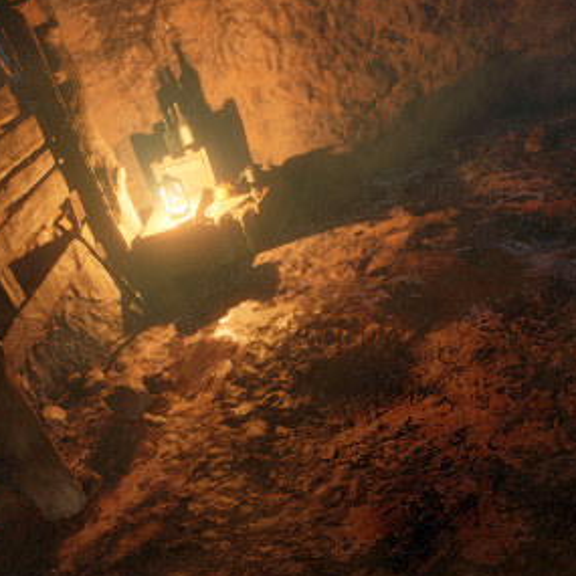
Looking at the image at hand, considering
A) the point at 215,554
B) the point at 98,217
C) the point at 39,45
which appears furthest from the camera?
the point at 98,217

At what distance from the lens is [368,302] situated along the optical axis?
5141 mm

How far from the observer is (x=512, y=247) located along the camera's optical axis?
5.51 metres

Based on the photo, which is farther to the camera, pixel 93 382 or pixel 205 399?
pixel 93 382

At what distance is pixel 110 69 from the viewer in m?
7.83

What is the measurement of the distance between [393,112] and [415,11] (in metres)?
1.01

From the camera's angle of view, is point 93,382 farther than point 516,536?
Yes

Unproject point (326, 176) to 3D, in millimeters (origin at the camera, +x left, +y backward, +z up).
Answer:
(-405, -7828, 1210)

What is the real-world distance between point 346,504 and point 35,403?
10.0 feet

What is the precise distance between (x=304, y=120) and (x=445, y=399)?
4523mm

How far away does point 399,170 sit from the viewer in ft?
26.2

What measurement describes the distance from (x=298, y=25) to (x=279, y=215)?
202cm

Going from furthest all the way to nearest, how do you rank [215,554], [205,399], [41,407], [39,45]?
[39,45] > [41,407] > [205,399] > [215,554]

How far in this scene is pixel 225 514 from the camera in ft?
12.1

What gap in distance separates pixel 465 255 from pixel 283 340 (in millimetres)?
1647

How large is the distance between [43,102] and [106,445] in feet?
10.6

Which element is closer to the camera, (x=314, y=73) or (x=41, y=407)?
(x=41, y=407)

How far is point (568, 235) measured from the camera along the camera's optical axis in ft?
18.4

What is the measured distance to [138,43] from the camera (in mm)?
7782

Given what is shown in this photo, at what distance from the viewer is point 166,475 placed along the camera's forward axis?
423 cm

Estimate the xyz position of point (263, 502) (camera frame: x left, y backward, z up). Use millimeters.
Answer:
(148, -3717, -1291)

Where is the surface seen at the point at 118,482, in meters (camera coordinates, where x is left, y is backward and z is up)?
(1.20, -4.30, -1.37)

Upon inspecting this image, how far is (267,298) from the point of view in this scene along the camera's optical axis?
5.69m
